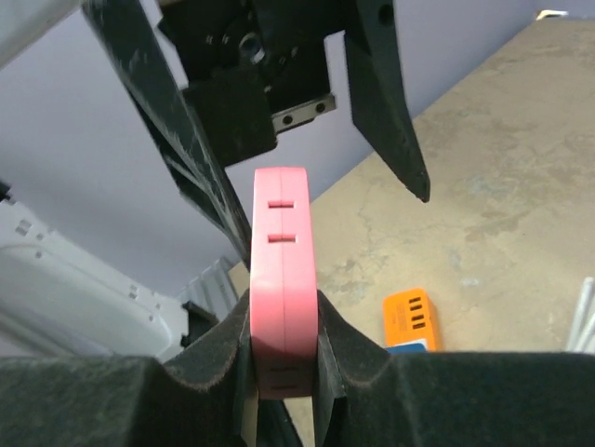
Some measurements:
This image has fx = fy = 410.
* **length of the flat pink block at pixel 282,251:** 6.7 cm.
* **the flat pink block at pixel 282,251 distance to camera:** 10.4 cm.
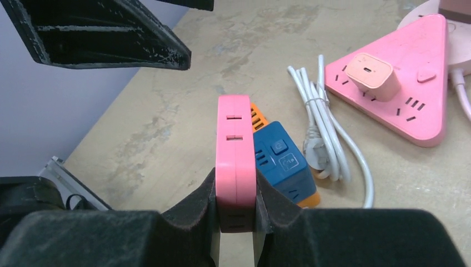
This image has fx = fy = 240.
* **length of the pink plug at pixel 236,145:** 6.7 cm.
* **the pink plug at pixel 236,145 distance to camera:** 10.5 cm.
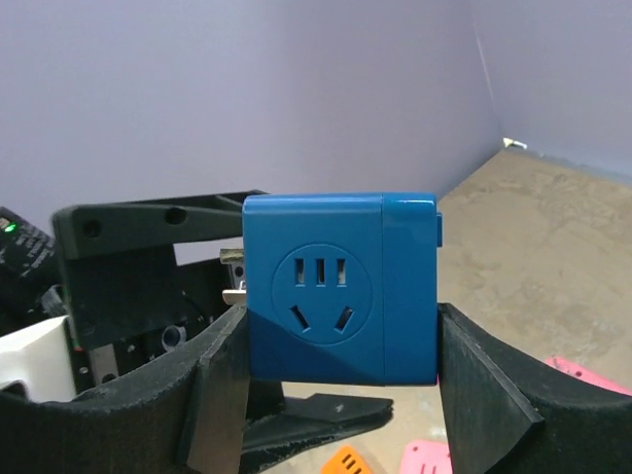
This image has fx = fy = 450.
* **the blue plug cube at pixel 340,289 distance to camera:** 13.0 cm.
